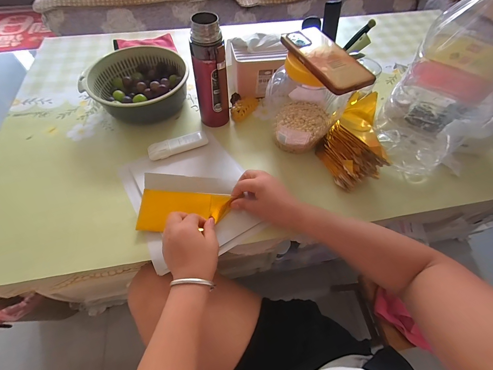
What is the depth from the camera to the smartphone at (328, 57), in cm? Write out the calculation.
Edges: (289, 32), (359, 89)
Actual size across the line of sight ≈ 14.4 cm
Size in the image = √((359 − 289)² + (89 − 32)²) = 90 px
Focal length ≈ 240 px
Distance = focal length × actual size / size in the image = 240 × 14.4 / 90 = 38.4 cm
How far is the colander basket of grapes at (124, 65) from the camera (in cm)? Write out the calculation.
Edges: (77, 85), (186, 85)
Actual size across the line of sight ≈ 26.6 cm
Size in the image = 186 − 77 = 109 px
Distance = focal length × actual size / size in the image = 240 × 26.6 / 109 = 58.6 cm
